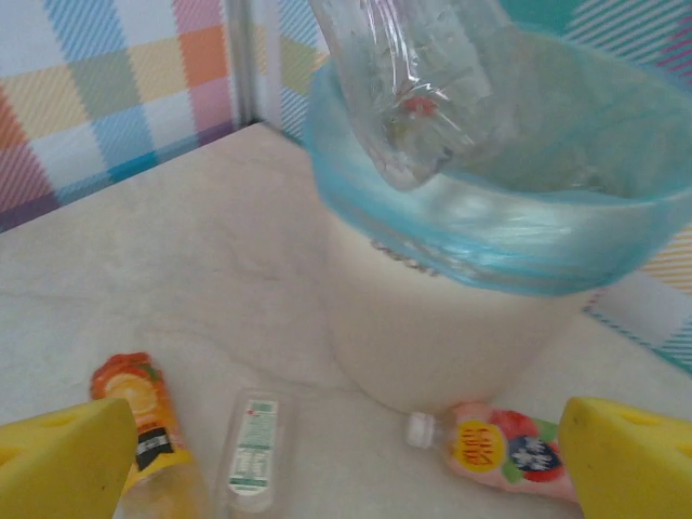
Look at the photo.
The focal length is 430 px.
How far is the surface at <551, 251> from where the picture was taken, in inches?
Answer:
8.6
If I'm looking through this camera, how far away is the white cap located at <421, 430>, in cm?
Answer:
38.1
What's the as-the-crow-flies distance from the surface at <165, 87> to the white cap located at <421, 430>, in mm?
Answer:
660
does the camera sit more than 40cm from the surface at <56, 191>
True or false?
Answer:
True.
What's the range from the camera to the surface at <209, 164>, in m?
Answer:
0.711
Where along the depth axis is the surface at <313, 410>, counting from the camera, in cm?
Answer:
43.3
